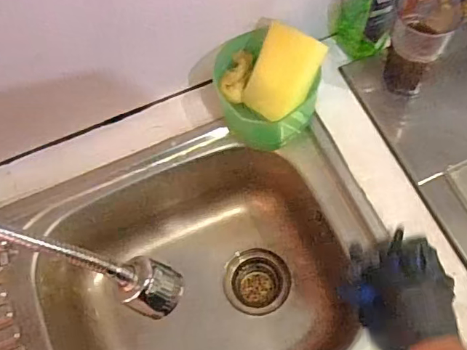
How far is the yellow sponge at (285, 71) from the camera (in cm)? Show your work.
Endpoints: (301, 31), (266, 120)
Physical size ≈ 13.4 cm
Size in pixels = √((301 − 266)² + (120 − 31)²) = 96 px
Focal length ≈ 480 px
Depth = focal length × physical size / size in pixels = 480 × 13.4 / 96 = 67.0 cm
